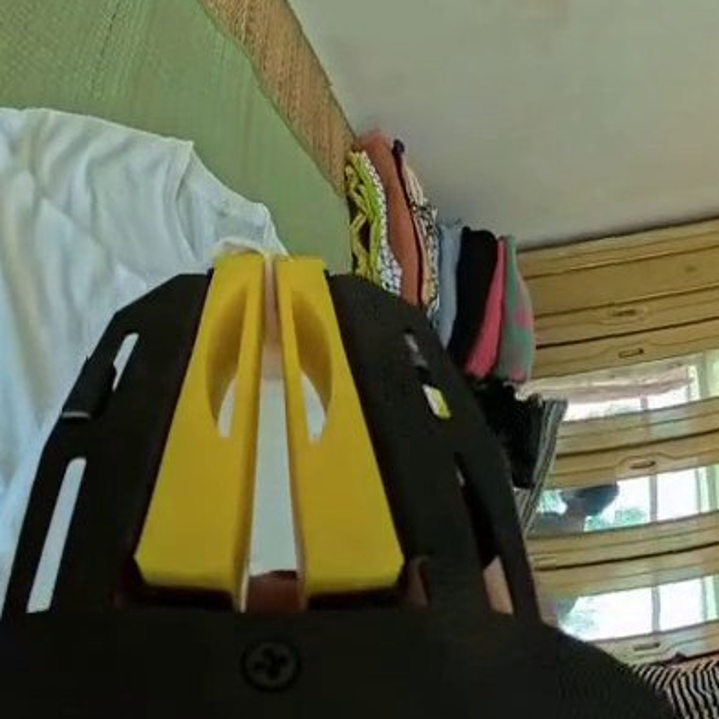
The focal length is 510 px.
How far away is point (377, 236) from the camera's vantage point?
104.2 cm

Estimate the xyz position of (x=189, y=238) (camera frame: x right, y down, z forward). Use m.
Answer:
(-0.156, -0.111, 0.448)

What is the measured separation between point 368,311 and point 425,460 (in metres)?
0.036

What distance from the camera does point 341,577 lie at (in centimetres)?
6.6

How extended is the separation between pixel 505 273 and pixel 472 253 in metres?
0.108

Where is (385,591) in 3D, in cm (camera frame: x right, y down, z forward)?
(0.4, 3.2, 6.8)

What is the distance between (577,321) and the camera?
176.5 centimetres

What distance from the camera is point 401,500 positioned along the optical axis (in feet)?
0.247

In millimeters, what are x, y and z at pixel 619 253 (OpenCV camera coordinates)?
(972, -358, 1775)

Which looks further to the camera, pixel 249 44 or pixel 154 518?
pixel 249 44

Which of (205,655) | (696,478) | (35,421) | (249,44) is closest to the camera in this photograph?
(205,655)

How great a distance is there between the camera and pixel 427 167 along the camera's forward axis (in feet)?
4.429

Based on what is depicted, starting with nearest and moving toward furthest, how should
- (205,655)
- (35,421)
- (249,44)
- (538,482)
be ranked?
(205,655) < (35,421) < (249,44) < (538,482)

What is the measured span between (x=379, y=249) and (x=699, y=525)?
150.1cm

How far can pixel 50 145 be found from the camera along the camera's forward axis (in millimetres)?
279

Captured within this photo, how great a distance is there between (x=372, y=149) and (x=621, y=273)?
1153 millimetres

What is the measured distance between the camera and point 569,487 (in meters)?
1.712

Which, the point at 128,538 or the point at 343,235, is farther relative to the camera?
the point at 343,235

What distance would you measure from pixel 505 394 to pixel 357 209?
2.246 feet

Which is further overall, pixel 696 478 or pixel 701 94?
pixel 696 478

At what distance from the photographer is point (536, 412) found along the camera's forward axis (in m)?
1.373

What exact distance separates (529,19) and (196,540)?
109.8 cm

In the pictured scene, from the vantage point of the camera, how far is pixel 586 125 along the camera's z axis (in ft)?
3.911
